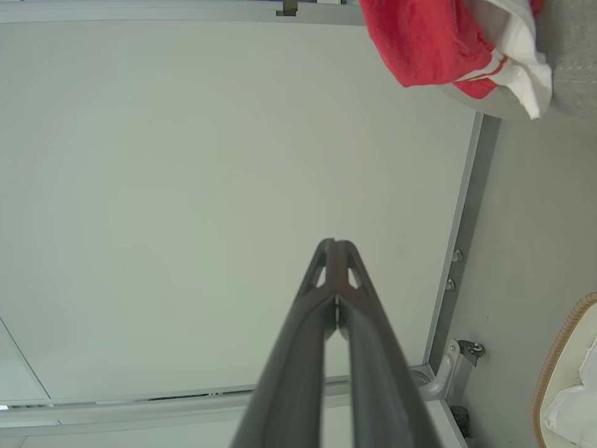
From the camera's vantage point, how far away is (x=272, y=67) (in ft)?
2.085

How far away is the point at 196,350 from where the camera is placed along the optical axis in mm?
935

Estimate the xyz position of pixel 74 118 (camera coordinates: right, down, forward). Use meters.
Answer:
(-0.452, -0.212, 0.661)

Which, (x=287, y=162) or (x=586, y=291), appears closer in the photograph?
(x=586, y=291)

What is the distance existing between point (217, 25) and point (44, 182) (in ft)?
1.657

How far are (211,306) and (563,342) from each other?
2.597ft

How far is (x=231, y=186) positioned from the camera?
2.401 feet

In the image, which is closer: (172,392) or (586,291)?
(586,291)

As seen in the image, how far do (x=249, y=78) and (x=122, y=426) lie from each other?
1.122 metres

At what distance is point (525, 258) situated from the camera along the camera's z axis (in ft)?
2.035

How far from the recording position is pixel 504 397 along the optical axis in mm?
669

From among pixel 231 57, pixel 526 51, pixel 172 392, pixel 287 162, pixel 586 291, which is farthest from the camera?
pixel 172 392

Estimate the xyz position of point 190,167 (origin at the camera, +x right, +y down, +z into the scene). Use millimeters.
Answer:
(-238, -125, 711)

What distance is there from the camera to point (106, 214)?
0.748 meters

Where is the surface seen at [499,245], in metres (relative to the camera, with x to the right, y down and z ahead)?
(0.496, 0.051, 0.709)

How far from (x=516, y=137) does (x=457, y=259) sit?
15.34 inches

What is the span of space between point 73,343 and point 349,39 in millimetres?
1077

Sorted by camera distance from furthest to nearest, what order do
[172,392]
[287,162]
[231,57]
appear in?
[172,392]
[287,162]
[231,57]

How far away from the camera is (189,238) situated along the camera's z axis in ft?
2.564

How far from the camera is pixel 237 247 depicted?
79.7 cm

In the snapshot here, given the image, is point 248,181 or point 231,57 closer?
point 231,57

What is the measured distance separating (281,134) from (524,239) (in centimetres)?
58.3

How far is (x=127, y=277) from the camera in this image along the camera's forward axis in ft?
2.689
